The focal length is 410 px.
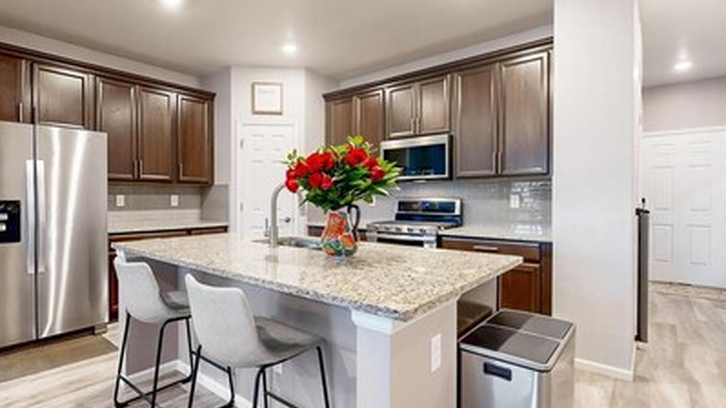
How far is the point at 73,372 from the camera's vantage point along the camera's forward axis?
2.57 m

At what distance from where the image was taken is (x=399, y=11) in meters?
3.32

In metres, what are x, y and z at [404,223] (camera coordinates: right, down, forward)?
(0.39, 0.19, 4.26)

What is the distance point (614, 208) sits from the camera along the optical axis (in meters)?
2.76

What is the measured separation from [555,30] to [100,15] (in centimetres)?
347

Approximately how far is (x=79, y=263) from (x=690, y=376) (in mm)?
4457

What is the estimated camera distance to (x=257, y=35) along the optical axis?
12.2 feet

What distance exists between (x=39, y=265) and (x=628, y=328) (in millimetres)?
4150

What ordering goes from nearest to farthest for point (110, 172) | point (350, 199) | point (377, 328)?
1. point (377, 328)
2. point (350, 199)
3. point (110, 172)

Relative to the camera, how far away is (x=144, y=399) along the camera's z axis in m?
2.28

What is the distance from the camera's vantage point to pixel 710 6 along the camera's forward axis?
3.34m

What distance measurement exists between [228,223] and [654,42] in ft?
15.1

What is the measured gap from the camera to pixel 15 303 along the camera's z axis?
9.26ft

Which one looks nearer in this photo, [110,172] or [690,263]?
[110,172]

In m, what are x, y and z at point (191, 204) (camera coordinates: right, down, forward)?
(-2.16, 0.01, 4.94)

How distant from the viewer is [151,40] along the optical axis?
12.3ft

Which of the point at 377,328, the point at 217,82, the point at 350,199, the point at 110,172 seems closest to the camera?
the point at 377,328

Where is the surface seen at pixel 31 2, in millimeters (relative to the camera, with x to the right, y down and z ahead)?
(-2527, -1526, 2880)

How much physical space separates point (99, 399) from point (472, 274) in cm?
222

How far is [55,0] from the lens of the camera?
2.87m

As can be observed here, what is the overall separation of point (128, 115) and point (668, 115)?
21.0 feet

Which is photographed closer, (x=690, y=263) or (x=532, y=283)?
(x=532, y=283)
